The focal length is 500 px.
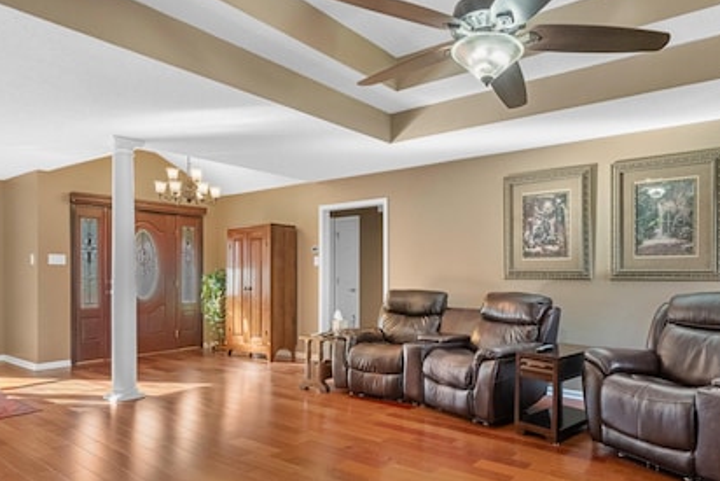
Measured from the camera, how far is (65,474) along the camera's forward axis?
3176 mm

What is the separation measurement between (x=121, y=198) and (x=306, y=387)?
2.51 metres

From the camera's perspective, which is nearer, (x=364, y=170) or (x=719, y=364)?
(x=719, y=364)

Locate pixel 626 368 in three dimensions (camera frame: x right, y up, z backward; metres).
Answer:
(1.80, -0.86, -3.09)

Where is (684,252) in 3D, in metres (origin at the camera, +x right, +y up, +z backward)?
(2.70, -0.10, -3.78)

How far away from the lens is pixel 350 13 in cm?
343

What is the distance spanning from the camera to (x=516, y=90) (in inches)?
102

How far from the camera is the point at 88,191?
7.32 metres

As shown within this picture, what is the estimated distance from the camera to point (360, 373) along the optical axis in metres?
4.78

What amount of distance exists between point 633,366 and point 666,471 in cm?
69

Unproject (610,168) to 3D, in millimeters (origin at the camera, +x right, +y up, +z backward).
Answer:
(2277, 652, -4255)

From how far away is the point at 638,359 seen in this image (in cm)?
316

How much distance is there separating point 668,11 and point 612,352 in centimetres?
215

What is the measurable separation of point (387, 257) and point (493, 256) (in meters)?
1.51

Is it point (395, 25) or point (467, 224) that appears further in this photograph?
point (467, 224)

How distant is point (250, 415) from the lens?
4.28 meters

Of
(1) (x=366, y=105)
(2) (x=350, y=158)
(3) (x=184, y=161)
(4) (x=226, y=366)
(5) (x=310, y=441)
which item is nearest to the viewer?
(5) (x=310, y=441)

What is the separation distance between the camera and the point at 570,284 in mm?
4504

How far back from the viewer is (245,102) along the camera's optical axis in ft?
12.6

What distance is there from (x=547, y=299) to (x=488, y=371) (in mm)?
951

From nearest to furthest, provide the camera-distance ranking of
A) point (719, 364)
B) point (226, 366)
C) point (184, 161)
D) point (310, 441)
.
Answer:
1. point (719, 364)
2. point (310, 441)
3. point (226, 366)
4. point (184, 161)

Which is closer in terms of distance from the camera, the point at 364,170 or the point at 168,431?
the point at 168,431

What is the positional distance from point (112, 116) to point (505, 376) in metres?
3.71
